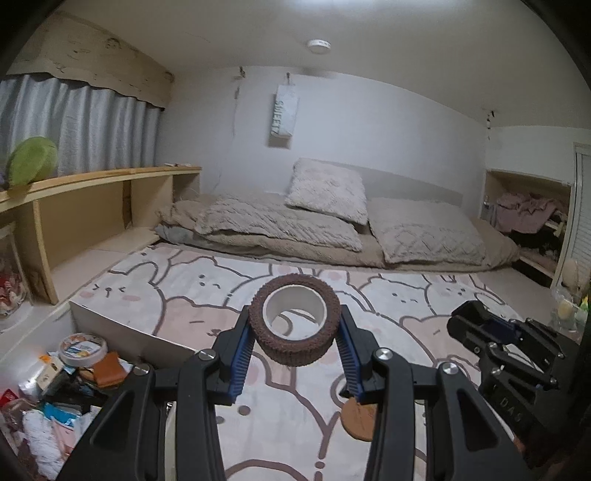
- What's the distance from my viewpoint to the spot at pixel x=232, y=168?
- 119.0 cm from the camera.
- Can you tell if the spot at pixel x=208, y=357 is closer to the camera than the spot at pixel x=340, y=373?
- yep
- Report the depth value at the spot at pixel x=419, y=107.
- Maybe 104.7 cm.
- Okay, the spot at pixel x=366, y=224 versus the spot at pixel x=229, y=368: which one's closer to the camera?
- It's the spot at pixel x=229, y=368.
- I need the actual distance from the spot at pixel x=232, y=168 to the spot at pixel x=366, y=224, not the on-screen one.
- approx 78.4 cm
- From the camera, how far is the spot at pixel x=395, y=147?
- The depth is 114.8 cm.
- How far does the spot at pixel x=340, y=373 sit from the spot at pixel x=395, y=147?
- Around 126.2 cm, point to point.
